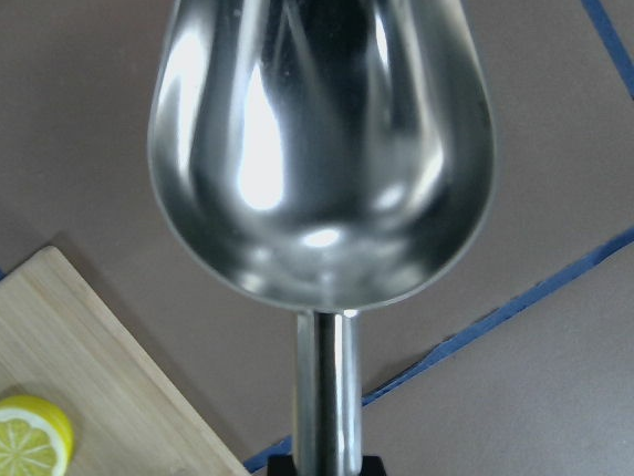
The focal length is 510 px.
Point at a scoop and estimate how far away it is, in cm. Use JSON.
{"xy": [320, 143], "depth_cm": 13.4}
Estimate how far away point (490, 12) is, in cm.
30.8
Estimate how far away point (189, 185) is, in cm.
13.2
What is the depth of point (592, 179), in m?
0.32
